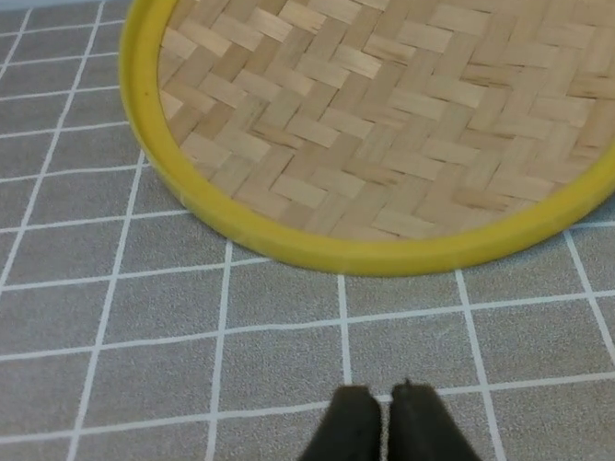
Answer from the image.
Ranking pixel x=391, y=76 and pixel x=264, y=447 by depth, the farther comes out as pixel x=391, y=76.
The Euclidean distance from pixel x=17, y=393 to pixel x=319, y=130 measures 17.0 centimeters.
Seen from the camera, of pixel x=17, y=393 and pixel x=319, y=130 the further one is pixel x=319, y=130.
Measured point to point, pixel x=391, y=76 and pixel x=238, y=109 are 7.4 centimeters apart.
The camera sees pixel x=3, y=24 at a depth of 54.4 centimeters.
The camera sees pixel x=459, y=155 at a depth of 36.1 centimeters.
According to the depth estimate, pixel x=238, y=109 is 39.3 centimeters from the camera.
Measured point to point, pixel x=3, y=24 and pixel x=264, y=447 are 38.1 centimeters apart.
